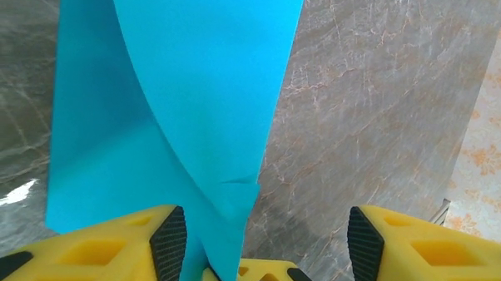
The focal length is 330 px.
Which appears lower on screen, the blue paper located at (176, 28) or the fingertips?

The fingertips.

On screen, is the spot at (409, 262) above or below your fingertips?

Below.

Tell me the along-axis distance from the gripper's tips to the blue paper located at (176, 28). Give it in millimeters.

~42 millimeters.

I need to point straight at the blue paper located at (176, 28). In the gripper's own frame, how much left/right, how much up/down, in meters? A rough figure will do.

Left by 0.03 meters; up by 0.04 meters.

